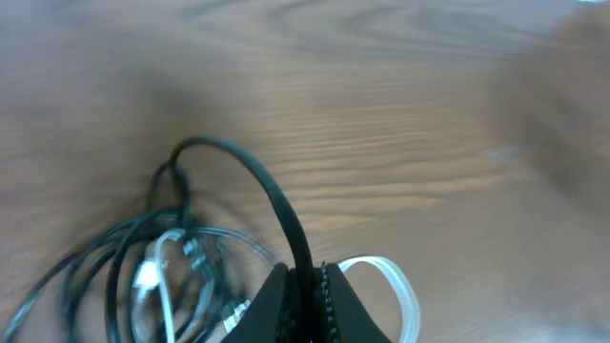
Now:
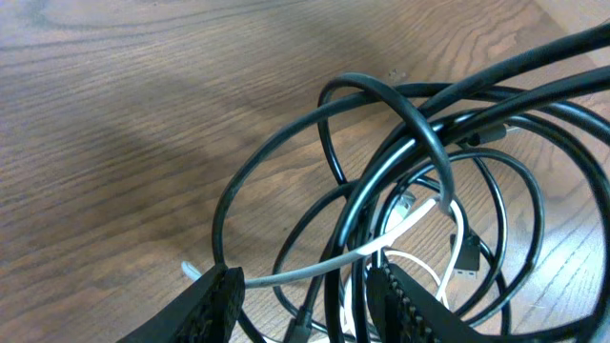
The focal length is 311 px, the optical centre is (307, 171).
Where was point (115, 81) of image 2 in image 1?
[307, 85]
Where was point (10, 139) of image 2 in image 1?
[237, 107]
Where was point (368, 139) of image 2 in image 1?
[475, 192]
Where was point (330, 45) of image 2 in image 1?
[462, 103]
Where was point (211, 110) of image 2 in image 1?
[366, 128]
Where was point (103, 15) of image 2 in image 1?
[308, 32]
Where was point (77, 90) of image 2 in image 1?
[282, 85]
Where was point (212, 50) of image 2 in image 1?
[376, 81]
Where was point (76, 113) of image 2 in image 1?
[279, 102]
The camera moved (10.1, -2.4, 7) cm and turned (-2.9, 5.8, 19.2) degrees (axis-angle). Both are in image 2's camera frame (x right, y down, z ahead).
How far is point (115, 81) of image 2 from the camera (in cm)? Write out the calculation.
In image 1: (307, 85)
Lens distortion: small
Corrected for the turn = (307, 85) rotated by (2.9, -5.8, -19.2) degrees = (244, 77)
Shift in x = 244 - 115 = 129 px
Pixels from centre = 244 - 307 = -63 px
Depth = (focal length * move right - pixels from centre * move ahead) / shift = (311 * 10.1 - (-63) * 7) / 129 = (3141.1 - (-441)) / 129 = 3582.1 / 129 = 27.8 cm
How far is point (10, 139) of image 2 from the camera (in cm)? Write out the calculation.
In image 1: (237, 107)
Lens distortion: small
Corrected for the turn = (237, 107) rotated by (2.9, -5.8, -19.2) degrees = (182, 122)
Shift in x = 182 - 10 = 172 px
Pixels from centre = 182 - 307 = -125 px
Depth = (focal length * move right - pixels from centre * move ahead) / shift = (311 * 10.1 - (-125) * 7) / 172 = (3141.1 - (-875)) / 172 = 4016.1 / 172 = 23.3 cm
